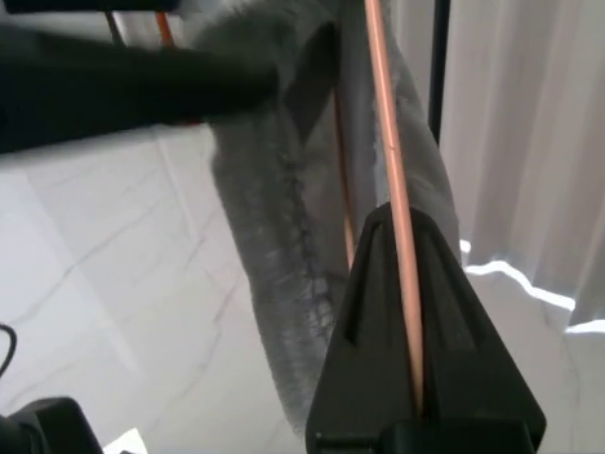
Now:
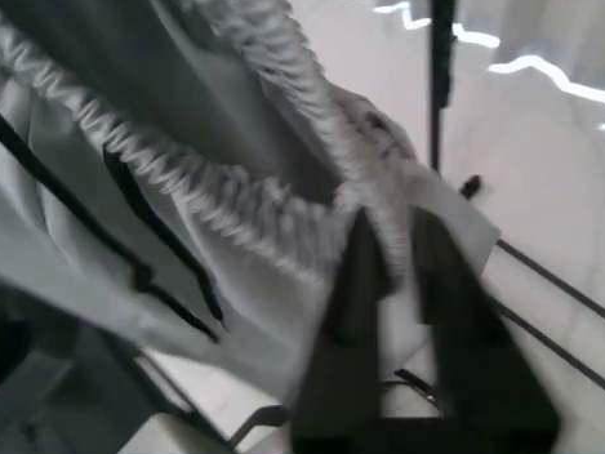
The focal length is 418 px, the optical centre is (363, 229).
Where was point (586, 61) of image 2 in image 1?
[547, 271]
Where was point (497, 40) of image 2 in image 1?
[469, 245]
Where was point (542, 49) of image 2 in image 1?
[508, 257]
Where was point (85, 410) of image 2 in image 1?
out of view
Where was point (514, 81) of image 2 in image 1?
[487, 282]
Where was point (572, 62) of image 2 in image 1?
[536, 270]
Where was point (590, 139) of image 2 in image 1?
[557, 340]
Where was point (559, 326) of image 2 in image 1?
out of view
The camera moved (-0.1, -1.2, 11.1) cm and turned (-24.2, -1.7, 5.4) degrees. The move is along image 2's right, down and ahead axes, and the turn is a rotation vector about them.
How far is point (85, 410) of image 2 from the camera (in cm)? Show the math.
In image 1: out of view, so can't triangulate
Depth ≈ 30.7 cm
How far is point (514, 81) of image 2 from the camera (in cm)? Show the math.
In image 1: (487, 282)
Lens distortion: small
Without the rotation = (487, 282) rotated by (24.2, 1.7, -5.4) degrees = (502, 88)
Disparity in x = 502 - 514 = -12 px
Pixels from centre = 502 - 363 = 139 px
Depth = (focal length × move right - pixels from centre × move ahead) / disparity = (418 × (-0.1) - 139 × 11.1) / (-12) = (-41.8 - 1542.9) / (-12) = -1584.7 / (-12) = 132.1 cm
